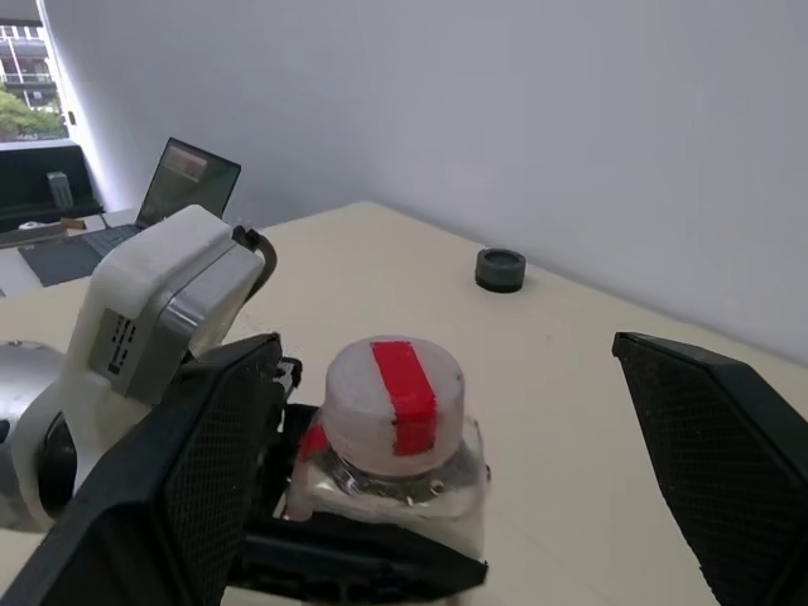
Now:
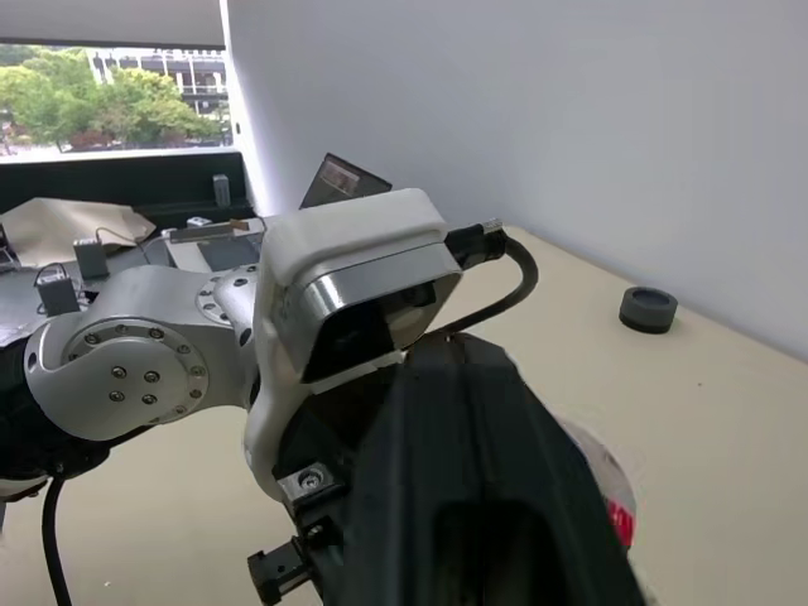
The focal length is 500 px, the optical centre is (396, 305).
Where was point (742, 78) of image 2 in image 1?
[558, 46]
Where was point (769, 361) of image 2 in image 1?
[604, 305]
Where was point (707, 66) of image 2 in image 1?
[529, 35]
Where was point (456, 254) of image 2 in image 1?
moved
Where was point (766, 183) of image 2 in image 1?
[587, 142]
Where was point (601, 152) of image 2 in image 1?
[446, 122]
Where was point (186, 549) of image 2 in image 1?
out of view
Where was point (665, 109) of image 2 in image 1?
[498, 77]
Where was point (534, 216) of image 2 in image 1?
[392, 190]
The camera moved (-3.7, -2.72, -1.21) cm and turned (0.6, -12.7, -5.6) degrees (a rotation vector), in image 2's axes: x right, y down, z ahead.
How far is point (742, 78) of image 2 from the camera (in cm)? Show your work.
Match in image 1: (558, 46)
Lens distortion: small
With the camera's turn undone = (558, 46) rotated by (-0.6, 12.7, 5.6) degrees = (719, 49)
Parallax in y = 49 - 78 = -29 px
Pixels from centre = 49 - 305 = -256 px
Depth = (focal length * move down - pixels from centre * move ahead) / parallax = (500 * (-2.72) - (-256) * (-1.21)) / (-29) = (-1360 - 309.76) / (-29) = -1669.76 / (-29) = 57.6 cm
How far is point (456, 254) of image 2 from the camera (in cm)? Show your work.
Match in image 1: it moved, so can't triangulate
Depth by eye ~ 14.3 cm
